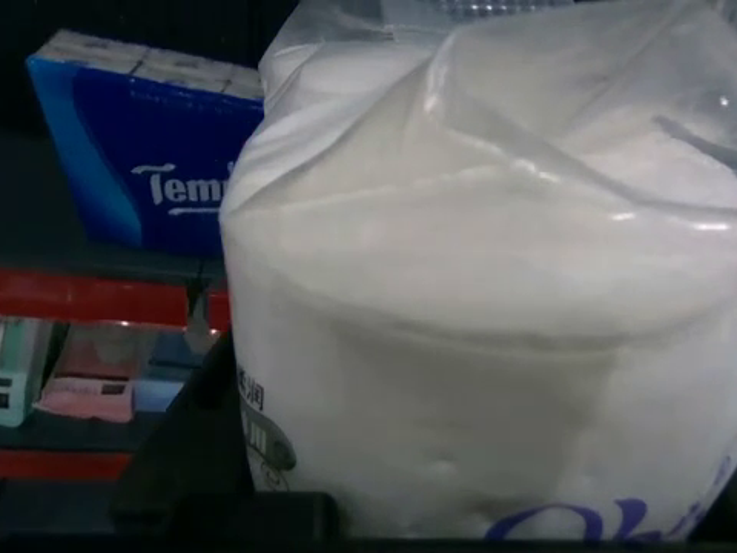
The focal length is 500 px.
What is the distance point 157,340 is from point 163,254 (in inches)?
15.47

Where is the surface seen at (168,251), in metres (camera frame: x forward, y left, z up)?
(0.408, 0.157, 0.020)

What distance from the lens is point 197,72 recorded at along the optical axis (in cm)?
32.8

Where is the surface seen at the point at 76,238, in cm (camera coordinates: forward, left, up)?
(40.5, 22.5, 2.9)

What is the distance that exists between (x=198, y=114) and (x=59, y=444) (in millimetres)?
589

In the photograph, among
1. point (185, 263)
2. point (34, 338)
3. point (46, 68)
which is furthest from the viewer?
point (34, 338)

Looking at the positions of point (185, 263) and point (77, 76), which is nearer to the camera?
point (77, 76)

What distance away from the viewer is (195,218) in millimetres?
380

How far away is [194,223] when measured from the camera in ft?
1.255

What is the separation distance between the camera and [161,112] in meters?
0.319

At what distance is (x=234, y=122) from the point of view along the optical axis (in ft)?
1.047

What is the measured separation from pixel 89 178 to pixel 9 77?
239 millimetres

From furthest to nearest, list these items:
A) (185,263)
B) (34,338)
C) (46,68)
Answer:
(34,338), (185,263), (46,68)

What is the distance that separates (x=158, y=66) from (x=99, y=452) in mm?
580

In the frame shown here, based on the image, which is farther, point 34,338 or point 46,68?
point 34,338

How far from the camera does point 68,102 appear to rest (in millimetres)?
318

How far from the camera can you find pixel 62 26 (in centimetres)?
53.1

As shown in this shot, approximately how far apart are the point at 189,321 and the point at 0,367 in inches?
17.47

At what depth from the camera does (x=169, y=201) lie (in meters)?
0.369

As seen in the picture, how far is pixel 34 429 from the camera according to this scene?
705mm

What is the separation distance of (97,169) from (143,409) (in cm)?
47.8

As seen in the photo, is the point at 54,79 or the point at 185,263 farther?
the point at 185,263

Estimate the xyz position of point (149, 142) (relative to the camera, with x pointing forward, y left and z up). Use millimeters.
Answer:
(334, 140, 86)
